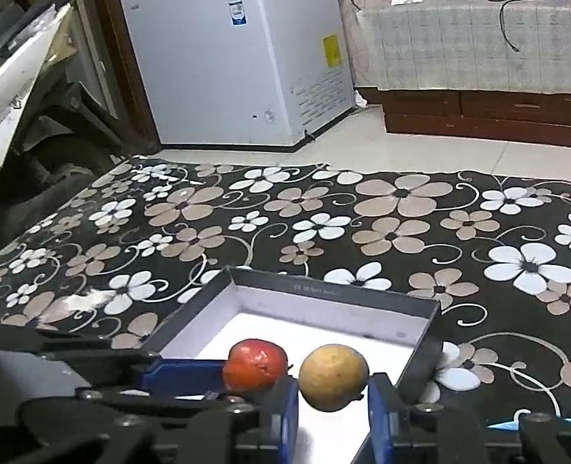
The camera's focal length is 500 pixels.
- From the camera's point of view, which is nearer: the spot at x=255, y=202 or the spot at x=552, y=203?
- the spot at x=552, y=203
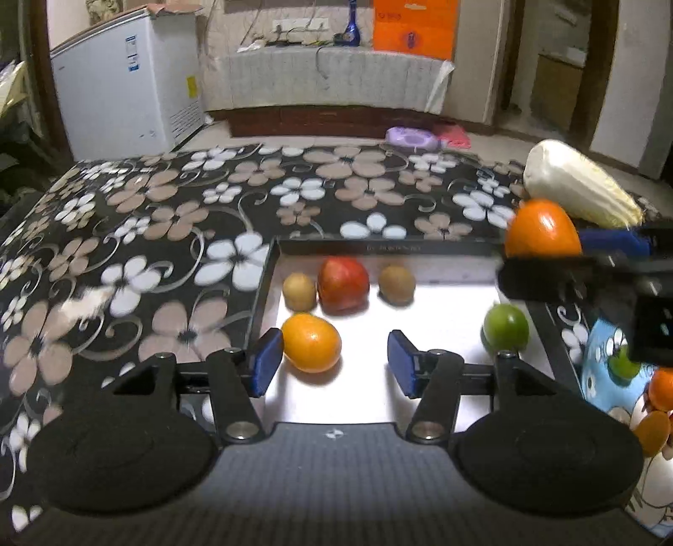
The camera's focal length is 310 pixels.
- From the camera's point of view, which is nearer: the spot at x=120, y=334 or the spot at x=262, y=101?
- the spot at x=120, y=334
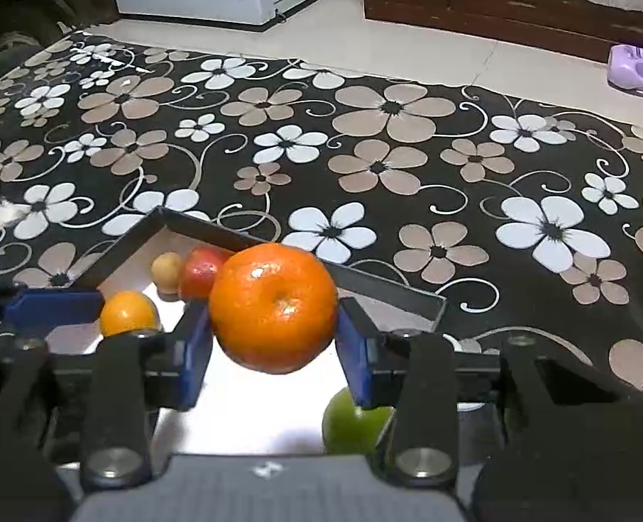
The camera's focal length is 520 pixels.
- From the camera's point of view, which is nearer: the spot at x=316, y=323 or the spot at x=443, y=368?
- the spot at x=443, y=368
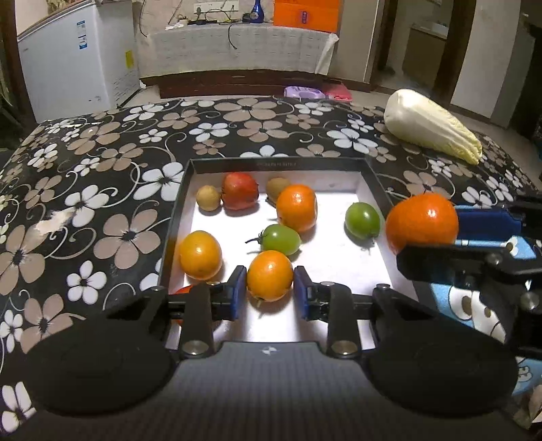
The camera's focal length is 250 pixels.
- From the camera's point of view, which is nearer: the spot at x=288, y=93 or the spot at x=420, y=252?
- the spot at x=420, y=252
